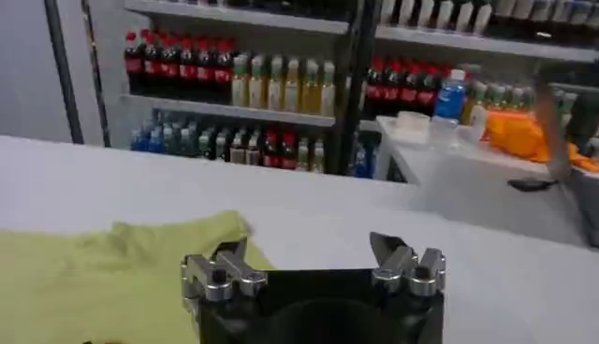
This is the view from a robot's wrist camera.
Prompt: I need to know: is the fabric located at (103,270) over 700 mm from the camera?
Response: nope

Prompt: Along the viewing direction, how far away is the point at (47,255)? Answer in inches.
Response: 13 in

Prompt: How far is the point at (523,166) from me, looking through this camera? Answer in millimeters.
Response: 783 mm

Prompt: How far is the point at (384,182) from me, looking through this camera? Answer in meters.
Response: 0.60 m

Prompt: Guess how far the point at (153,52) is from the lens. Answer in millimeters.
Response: 1230 mm

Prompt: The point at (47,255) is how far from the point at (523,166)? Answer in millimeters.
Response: 957 mm

